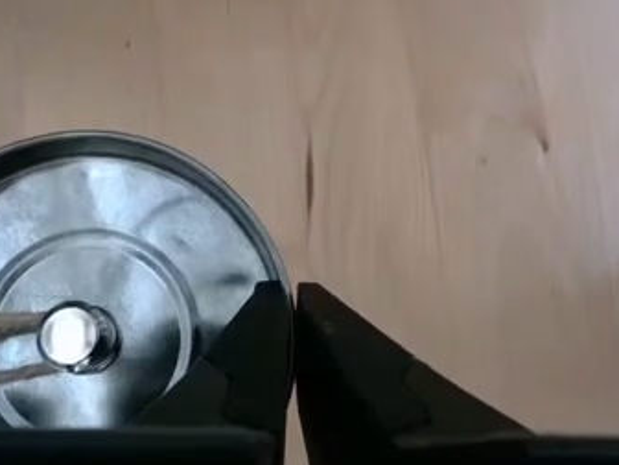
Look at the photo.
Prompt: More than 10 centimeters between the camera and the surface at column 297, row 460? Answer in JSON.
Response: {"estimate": true}

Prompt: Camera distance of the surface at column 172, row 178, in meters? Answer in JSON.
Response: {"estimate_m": 0.124}

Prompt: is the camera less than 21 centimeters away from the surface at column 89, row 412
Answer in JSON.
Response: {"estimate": true}

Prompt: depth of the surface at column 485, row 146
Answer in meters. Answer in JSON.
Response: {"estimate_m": 0.216}

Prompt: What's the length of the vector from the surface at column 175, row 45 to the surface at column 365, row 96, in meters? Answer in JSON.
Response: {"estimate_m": 0.069}

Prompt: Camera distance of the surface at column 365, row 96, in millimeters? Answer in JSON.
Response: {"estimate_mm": 211}

